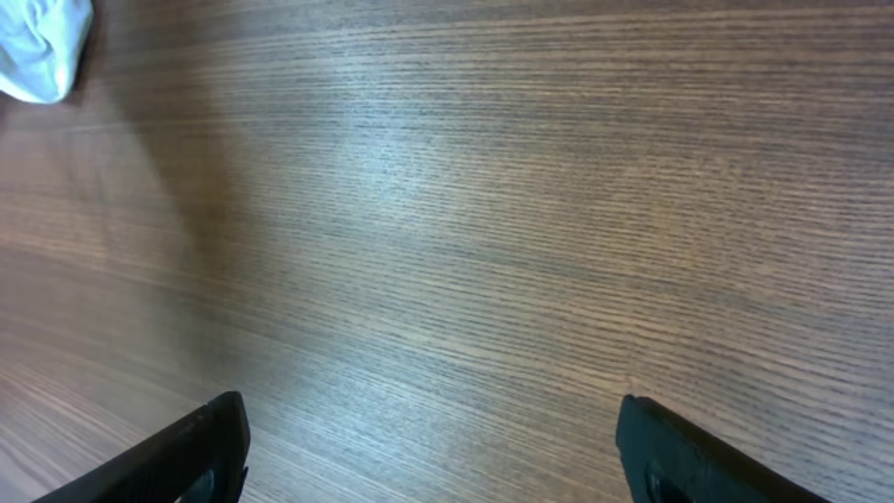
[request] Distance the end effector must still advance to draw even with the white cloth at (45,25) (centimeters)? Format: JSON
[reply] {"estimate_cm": 27.7}
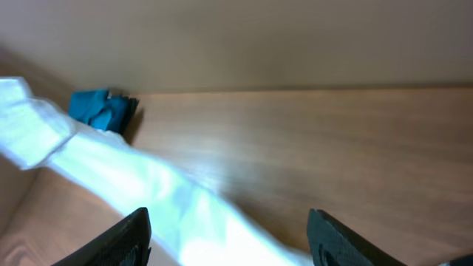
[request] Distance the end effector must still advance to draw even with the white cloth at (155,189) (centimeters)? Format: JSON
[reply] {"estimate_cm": 14.6}
